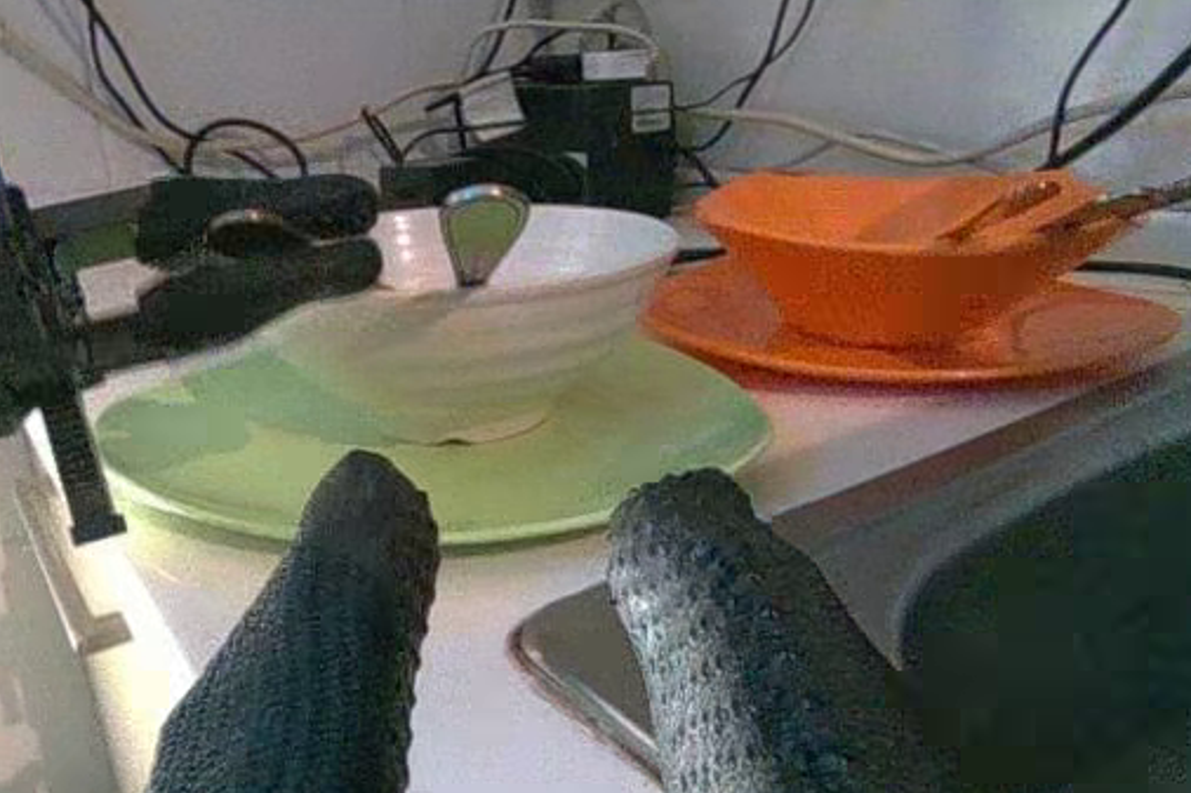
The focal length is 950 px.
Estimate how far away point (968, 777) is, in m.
0.07
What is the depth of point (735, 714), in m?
0.07
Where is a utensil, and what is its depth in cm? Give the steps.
Location: (483, 220)
Edges: (443, 235), (521, 235)
Size in the image = 521 − 443 = 78 px
Physical size ≈ 2.1 cm
Depth = focal length × physical size ÷ size in the image = 950 × 2.1 ÷ 78 = 25.6 cm
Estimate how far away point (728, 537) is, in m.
0.09
